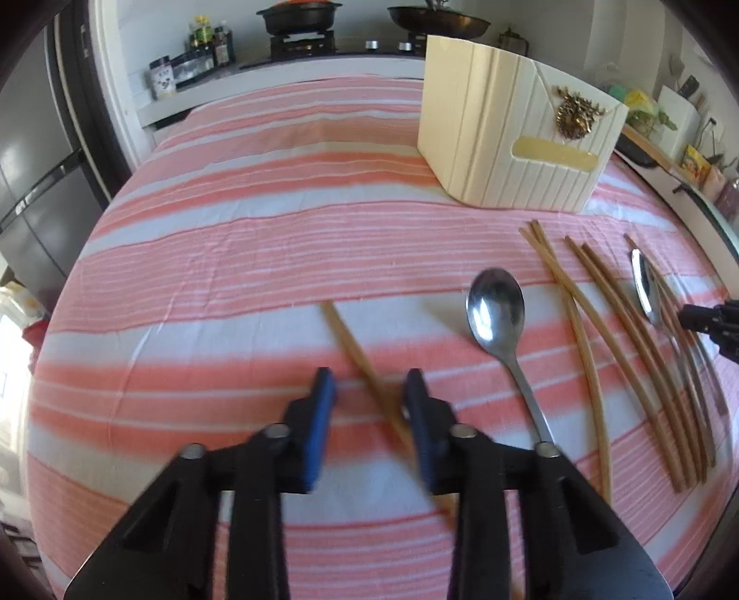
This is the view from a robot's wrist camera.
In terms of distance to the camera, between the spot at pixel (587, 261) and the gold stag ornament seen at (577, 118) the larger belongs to the spot at pixel (587, 261).
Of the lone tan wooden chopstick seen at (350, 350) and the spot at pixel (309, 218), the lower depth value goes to the lone tan wooden chopstick seen at (350, 350).
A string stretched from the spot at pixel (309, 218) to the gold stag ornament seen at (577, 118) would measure 20.8 centimetres.
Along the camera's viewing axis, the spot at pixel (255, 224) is 18.2 centimetres out.
